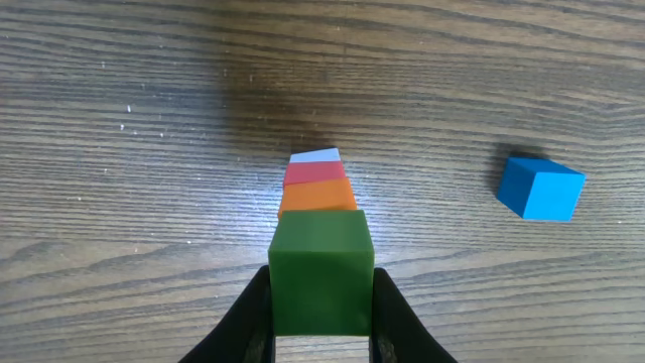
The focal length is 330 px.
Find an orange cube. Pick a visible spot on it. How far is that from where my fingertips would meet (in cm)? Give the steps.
Where the fingertips would meet: pixel (322, 286), depth ≈ 9.9 cm
Orange cube: pixel (317, 197), depth ≈ 11.5 cm
Ahead = object depth − fingertip depth = 11.5 − 9.9 = 1.6 cm
Right of the fingertips ≈ -0.1 cm
Down from the fingertips ≈ -2.6 cm
Distance = √(ahead² + right² + down²) = √(1.6² + (-0.1)² + (-2.6)²) = 3.1 cm
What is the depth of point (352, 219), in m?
0.10
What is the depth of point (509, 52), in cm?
16.7
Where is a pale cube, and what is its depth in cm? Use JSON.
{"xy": [314, 155], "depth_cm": 17.0}
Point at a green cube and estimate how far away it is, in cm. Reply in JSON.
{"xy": [320, 266], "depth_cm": 8.0}
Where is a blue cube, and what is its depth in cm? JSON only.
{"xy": [541, 189], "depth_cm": 16.4}
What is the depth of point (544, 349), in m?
0.23
